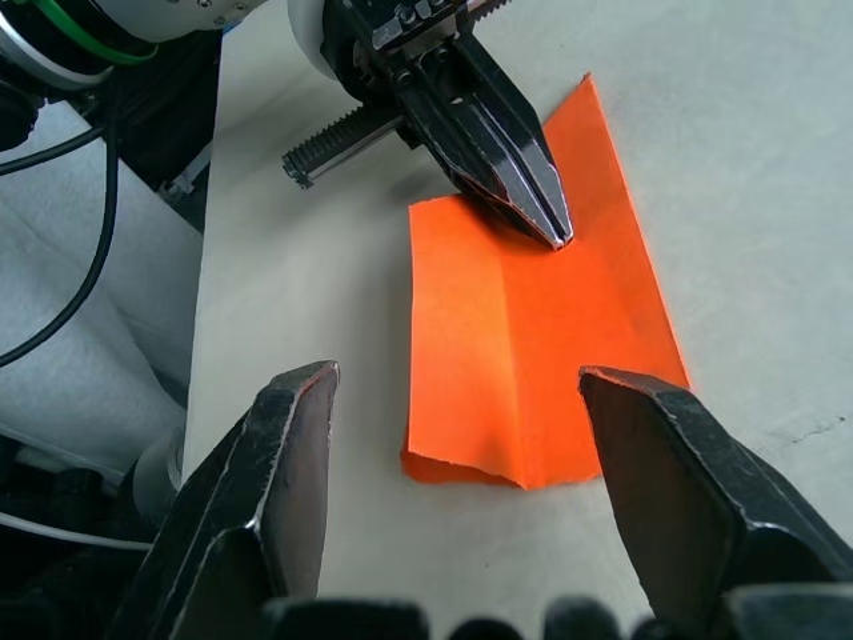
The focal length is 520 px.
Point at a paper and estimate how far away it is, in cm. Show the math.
Pixel: (511, 314)
Edge pixels: (412, 333), (647, 258)
Apparent size = √((647 − 412)² + (333 − 258)²) = 247 px
Real size ≈ 7.1 cm
Depth = focal length × real size ÷ apparent size = 520 × 7.1 ÷ 247 = 14.9 cm
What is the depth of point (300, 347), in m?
0.199
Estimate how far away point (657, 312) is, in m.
0.140
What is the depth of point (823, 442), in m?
0.110
